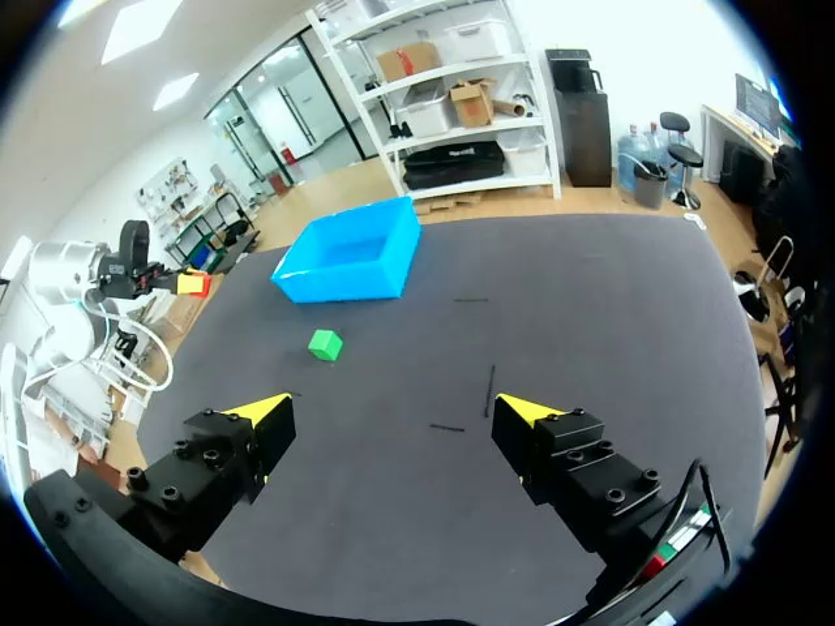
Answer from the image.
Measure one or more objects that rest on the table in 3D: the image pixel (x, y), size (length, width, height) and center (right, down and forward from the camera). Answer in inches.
1. green cube: [325, 344], [1.4, 1.3, 1.0], [-4.8, 1.8, 14.2] in

